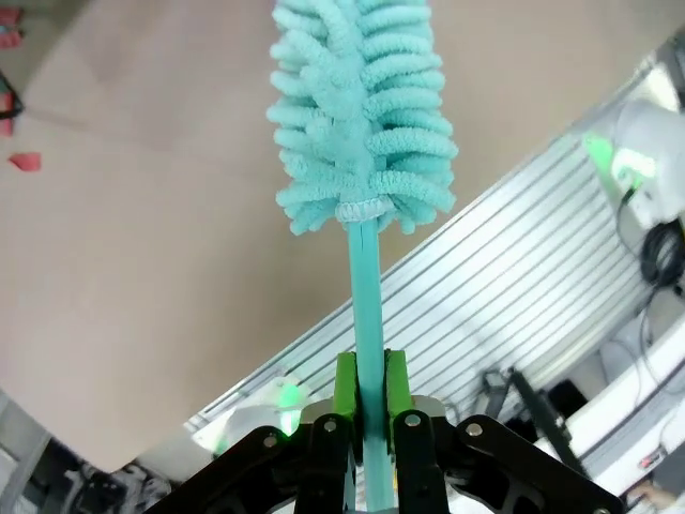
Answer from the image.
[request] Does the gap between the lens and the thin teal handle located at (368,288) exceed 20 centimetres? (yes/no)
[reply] no
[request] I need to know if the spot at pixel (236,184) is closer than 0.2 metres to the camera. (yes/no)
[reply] no
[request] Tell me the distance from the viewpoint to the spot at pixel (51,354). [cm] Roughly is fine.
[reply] roughly 40 centimetres
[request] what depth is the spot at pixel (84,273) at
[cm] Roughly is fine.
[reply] roughly 36 centimetres
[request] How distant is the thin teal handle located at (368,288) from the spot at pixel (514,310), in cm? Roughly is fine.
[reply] roughly 55 centimetres
